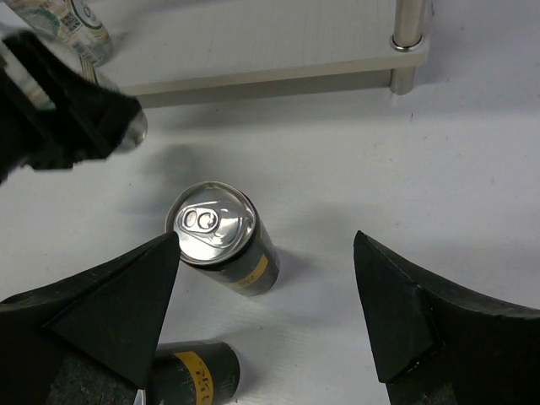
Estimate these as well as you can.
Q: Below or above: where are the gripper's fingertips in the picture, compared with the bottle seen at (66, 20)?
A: below
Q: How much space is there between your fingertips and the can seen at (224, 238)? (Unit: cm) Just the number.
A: 5
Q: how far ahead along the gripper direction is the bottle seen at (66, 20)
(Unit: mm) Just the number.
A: 306
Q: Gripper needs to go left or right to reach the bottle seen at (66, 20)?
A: left
